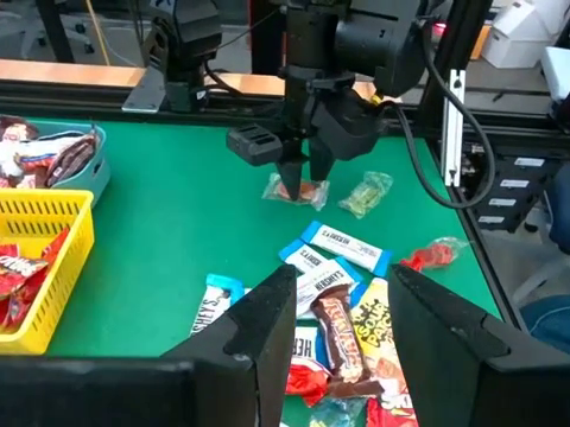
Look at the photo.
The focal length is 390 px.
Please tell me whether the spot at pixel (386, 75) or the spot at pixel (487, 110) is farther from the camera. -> Farther: the spot at pixel (487, 110)
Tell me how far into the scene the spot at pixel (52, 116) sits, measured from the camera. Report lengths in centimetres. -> 55.2 centimeters, roughly.
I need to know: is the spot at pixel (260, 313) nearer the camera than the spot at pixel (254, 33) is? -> Yes
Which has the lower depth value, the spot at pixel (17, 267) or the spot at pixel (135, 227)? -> The closer one is the spot at pixel (17, 267).
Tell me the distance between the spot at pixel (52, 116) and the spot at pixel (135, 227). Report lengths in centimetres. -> 26.6 centimeters or so.
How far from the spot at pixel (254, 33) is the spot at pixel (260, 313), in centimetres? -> approx 88.5 centimeters
